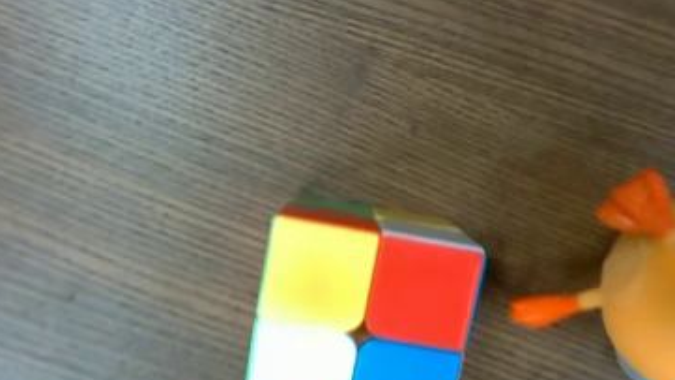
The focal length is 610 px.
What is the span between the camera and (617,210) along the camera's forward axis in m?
0.141

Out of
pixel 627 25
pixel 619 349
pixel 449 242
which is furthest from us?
pixel 627 25

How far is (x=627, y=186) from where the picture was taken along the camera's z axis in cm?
13.9

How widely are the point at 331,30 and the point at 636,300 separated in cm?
11.3

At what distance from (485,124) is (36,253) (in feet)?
0.475

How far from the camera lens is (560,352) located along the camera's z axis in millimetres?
189

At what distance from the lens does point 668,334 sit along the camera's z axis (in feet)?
0.478

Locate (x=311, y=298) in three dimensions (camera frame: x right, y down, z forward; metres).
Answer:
(-0.006, 0.025, 0.138)

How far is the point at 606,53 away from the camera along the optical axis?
18.2 centimetres

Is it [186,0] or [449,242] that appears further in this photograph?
[186,0]

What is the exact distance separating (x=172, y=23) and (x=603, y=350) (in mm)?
167

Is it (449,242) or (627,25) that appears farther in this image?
(627,25)

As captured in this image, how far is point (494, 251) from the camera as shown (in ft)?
0.615

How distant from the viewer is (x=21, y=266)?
0.191 metres

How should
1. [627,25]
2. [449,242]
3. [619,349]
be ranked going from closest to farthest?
[449,242] < [619,349] < [627,25]

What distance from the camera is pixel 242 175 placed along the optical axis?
18.7cm

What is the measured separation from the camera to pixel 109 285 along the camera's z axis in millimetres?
191

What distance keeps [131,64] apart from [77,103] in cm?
2.1

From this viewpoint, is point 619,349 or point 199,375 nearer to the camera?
point 619,349

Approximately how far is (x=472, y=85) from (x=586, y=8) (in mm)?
40

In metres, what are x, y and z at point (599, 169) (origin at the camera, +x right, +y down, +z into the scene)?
(0.080, -0.006, 0.185)

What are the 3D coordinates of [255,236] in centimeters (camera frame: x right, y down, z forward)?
(-2.5, 1.5, 18.8)
